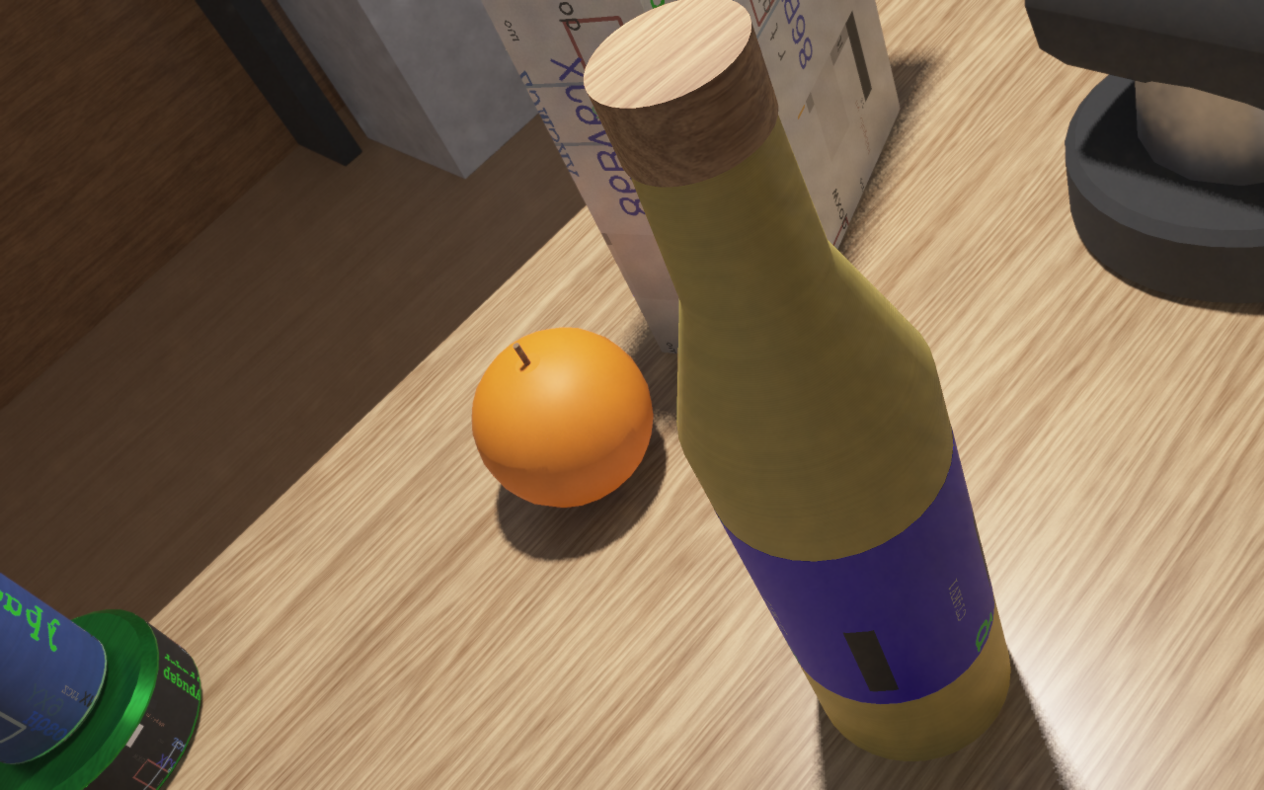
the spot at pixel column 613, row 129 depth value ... 7.4 inches
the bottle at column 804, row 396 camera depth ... 8.7 inches
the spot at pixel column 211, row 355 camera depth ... 92.5 inches
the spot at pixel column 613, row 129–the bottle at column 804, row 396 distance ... 2.6 inches
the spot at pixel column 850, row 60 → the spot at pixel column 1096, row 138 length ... 4.2 inches
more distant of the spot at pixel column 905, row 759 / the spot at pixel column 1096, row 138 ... The spot at pixel column 1096, row 138
